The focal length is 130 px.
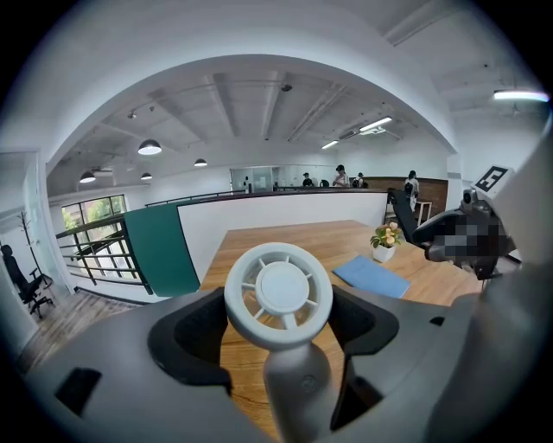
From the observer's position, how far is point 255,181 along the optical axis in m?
5.979

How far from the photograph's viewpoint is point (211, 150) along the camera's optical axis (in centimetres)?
515.7

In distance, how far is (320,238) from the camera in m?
0.696

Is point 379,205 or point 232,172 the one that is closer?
point 379,205

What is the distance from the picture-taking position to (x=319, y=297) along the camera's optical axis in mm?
88

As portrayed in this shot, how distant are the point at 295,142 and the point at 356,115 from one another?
3.027m

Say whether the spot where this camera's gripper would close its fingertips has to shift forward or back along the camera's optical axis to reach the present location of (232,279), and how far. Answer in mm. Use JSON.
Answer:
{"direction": "back", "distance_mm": 23}

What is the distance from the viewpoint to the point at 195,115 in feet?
10.170

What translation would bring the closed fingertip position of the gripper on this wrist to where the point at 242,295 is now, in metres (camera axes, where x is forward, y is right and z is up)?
(-0.031, -0.030, 0.005)

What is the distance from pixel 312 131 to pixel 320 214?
18.715 feet

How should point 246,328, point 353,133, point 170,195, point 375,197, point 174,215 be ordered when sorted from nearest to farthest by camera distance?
point 246,328 → point 174,215 → point 375,197 → point 353,133 → point 170,195

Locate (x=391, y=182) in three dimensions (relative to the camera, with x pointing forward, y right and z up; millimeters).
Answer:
(3755, 4325, 1506)

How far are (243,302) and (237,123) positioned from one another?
583.6 centimetres

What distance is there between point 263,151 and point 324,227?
5878mm

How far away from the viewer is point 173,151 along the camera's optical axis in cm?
472.0

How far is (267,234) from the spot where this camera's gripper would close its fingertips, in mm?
689

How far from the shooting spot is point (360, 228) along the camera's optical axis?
80.2cm

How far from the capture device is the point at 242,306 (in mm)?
74

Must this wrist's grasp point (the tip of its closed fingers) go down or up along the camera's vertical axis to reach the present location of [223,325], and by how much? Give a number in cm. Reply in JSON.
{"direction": "down", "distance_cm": 2.9}

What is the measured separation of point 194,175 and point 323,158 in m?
6.402

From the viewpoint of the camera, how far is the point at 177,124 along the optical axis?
3121 mm

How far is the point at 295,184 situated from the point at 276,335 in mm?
6611

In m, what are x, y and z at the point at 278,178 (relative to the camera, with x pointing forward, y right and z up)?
(6.104, 0.175, 2.133)

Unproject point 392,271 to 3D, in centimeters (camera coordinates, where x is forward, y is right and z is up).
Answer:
(35.7, 42.2, -17.4)

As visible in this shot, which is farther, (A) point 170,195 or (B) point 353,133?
(A) point 170,195

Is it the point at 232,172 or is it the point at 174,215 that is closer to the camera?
the point at 174,215

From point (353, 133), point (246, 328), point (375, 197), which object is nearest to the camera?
point (246, 328)
